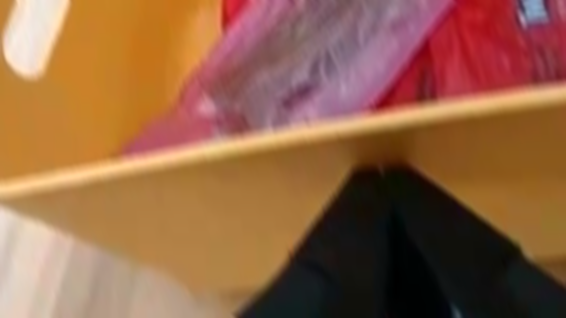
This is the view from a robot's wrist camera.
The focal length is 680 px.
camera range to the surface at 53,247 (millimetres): 215
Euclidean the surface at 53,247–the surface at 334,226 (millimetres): 154
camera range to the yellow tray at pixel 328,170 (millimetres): 106
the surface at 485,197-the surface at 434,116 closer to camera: surface at 434,116
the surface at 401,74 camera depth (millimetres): 161
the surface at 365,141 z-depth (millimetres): 97
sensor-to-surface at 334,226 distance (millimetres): 83
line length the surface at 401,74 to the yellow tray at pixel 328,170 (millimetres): 64
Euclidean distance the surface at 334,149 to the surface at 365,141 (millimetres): 5
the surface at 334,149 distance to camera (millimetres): 100
